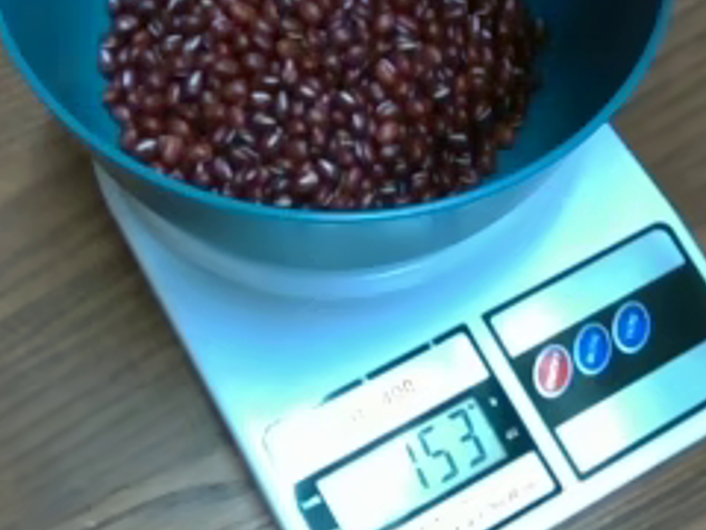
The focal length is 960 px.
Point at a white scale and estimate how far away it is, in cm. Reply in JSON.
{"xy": [454, 390], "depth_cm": 27.3}
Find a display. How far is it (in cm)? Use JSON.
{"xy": [448, 449], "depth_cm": 26.9}
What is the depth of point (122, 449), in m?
0.282
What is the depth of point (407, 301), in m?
0.278
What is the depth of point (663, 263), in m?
0.291
